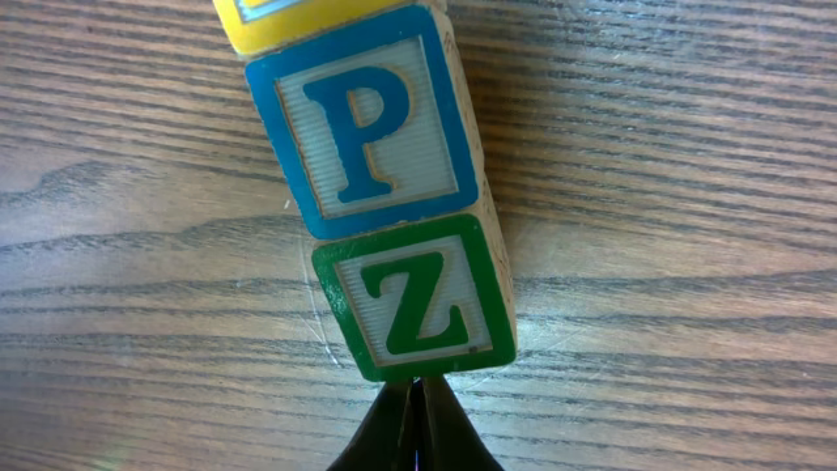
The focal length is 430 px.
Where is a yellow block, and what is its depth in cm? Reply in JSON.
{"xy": [266, 24], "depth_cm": 5.9}
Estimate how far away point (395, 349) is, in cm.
7.8
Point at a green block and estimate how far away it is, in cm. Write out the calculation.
Pixel: (411, 280)
Edges: (336, 318), (500, 285)
Apparent span = √((500 - 336)² + (318 - 285)²) = 167 px
Physical span ≈ 3.0 cm
Distance = focal length × physical span / apparent span = 430 × 3.0 / 167 = 7.7 cm
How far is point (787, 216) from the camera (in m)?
0.086
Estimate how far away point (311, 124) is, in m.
0.064
